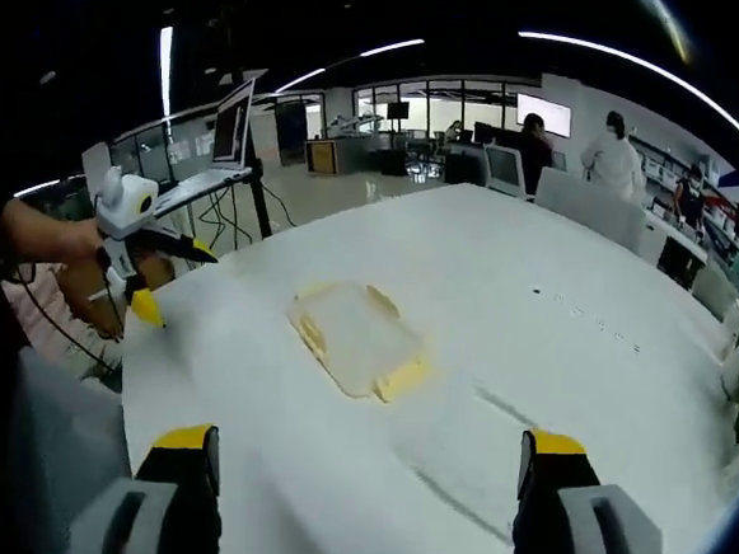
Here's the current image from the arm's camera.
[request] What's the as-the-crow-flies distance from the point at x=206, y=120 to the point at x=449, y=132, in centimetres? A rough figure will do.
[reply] 510 cm
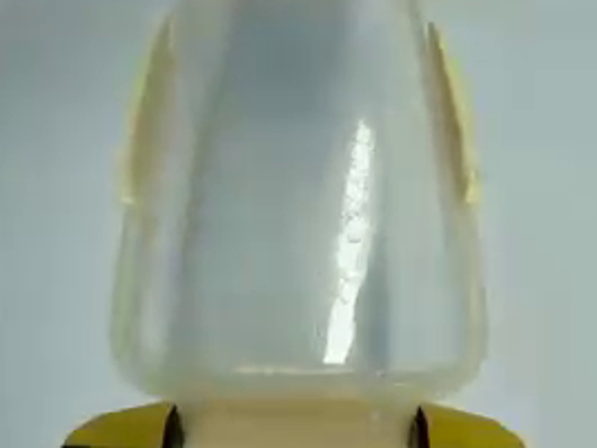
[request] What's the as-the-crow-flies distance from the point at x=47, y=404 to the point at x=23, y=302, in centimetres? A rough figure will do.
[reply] 6 cm
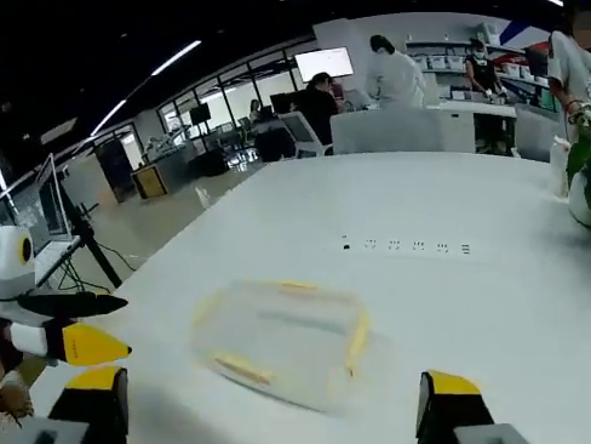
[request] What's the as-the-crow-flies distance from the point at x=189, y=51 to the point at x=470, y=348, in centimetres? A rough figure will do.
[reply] 480 cm
